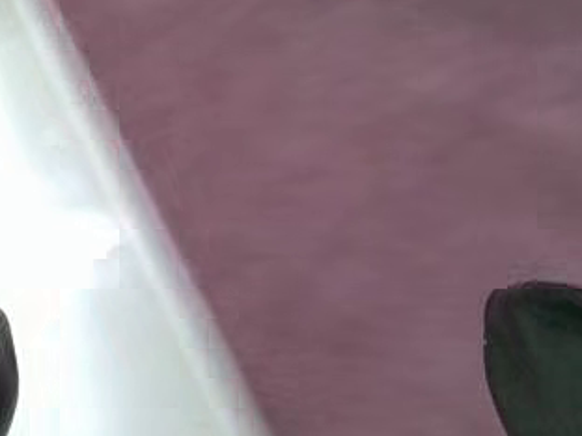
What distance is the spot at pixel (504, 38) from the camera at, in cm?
Its depth is about 25.5 centimetres.
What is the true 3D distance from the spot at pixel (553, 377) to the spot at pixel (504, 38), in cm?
My estimate is 18.7 centimetres.
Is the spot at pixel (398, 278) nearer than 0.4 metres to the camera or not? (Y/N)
Y
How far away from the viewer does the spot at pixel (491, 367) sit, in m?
It's about 0.102 metres away.
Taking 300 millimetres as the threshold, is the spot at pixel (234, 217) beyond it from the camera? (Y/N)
N
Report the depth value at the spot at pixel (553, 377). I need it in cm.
Roughly 8.7 centimetres.
